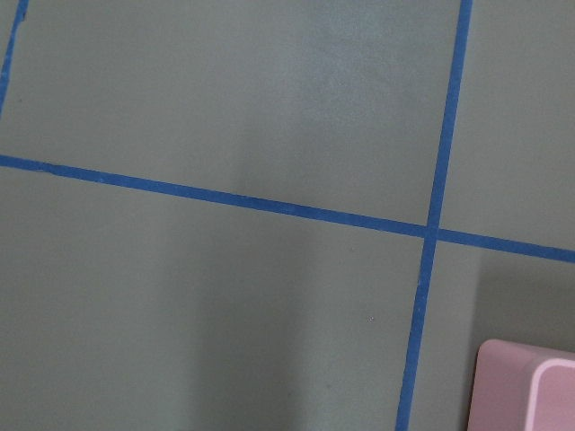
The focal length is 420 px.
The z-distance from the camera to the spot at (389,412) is 0.333 m.
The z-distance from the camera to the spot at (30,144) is 0.368 m.
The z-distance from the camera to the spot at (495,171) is 0.343 m.
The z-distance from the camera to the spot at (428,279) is 0.339 m.
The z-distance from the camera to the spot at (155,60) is 0.367 m.
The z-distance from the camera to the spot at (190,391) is 0.343 m.
